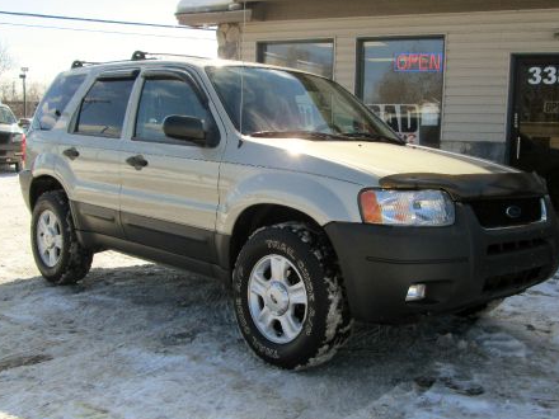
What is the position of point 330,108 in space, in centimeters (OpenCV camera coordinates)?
(38, -73, 481)

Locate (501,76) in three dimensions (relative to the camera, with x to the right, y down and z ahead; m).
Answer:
(3.00, -1.80, 8.86)

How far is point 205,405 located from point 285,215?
1.22 meters

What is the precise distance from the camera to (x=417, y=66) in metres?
9.44

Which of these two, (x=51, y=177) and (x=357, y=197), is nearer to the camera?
(x=357, y=197)

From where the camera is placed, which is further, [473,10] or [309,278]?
[473,10]

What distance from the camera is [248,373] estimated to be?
3726 mm

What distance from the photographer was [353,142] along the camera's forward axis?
4.32 m

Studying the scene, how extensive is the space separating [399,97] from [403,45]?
2.43 ft

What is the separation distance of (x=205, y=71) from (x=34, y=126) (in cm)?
235

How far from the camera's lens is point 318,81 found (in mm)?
5117

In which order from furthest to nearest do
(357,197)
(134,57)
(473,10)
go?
(473,10)
(134,57)
(357,197)

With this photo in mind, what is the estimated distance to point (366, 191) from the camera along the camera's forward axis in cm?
338

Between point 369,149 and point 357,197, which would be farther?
point 369,149

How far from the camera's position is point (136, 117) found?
4.94m

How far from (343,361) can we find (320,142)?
1335 millimetres

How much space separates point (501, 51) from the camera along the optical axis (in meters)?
8.83

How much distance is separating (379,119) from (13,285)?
3.43 meters

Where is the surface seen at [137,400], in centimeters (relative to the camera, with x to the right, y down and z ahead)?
(-71, 97, 337)

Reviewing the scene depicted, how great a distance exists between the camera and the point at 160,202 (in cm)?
458

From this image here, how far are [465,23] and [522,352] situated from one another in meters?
6.06

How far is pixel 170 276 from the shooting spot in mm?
6145

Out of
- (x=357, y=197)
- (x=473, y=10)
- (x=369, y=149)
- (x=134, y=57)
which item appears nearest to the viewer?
(x=357, y=197)
